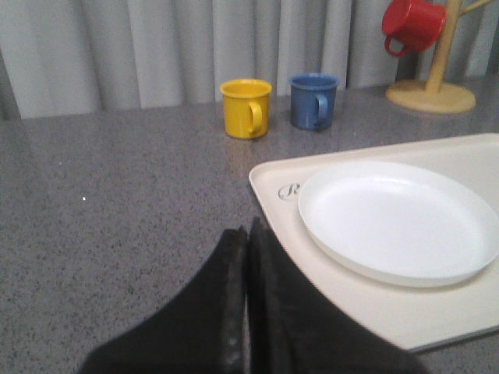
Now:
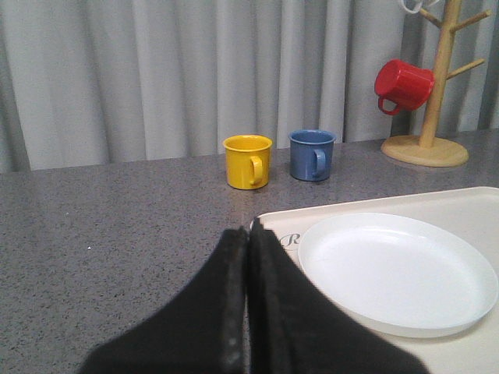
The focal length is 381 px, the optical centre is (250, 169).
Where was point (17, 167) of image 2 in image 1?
[6, 115]
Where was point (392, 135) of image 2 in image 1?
[397, 80]
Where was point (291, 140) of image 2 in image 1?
[292, 86]
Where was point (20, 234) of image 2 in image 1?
[13, 184]
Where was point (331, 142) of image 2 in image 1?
[334, 87]
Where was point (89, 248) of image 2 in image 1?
[84, 198]
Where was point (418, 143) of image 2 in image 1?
[424, 89]
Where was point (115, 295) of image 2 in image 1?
[111, 246]
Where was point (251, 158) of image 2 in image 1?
[250, 105]
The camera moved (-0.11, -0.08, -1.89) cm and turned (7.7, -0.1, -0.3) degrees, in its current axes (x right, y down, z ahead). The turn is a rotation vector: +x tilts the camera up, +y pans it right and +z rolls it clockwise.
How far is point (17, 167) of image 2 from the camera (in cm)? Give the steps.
Match in image 1: (6, 115)
Lens distortion: small
Without the rotation = (6, 115) rotated by (-7.7, 0.1, 0.3) degrees = (10, 165)
Shift in x = 10 - 17 = -7 px, too small to triangulate
Estimated depth ≈ 70.9 cm
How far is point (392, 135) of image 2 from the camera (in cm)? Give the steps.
Match in image 1: (397, 80)
Lens distortion: small
Without the rotation = (397, 80) rotated by (-7.7, 0.1, 0.3) degrees = (395, 133)
Shift in x = 395 - 392 = 3 px, too small to triangulate
Estimated depth ≈ 85.4 cm
